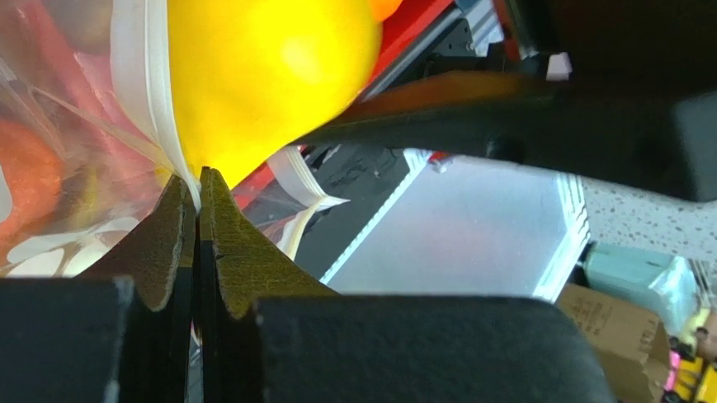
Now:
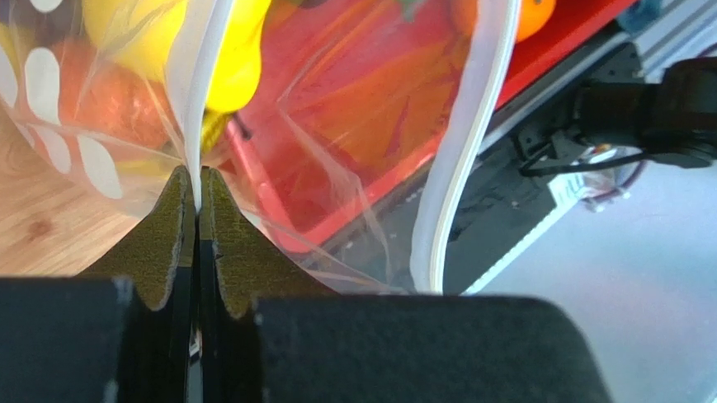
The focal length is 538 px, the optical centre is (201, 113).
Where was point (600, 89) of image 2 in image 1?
[442, 61]
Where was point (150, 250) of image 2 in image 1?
on the gripper
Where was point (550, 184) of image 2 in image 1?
[404, 152]
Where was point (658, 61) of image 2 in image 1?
[483, 35]
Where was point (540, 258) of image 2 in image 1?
[398, 219]
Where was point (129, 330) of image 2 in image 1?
on the gripper
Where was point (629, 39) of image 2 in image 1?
[462, 15]
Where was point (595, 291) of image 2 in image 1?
[441, 241]
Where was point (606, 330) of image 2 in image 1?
[450, 273]
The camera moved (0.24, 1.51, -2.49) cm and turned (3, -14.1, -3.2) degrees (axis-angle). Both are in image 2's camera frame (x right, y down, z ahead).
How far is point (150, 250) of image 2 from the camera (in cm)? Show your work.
Same point in image 1: it moves with the camera, so can't triangulate
Estimated depth ≈ 8.9 cm
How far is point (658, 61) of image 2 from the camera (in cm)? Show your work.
Same point in image 1: (483, 35)
Lens distortion: too large to triangulate
Estimated depth ≈ 60.1 cm
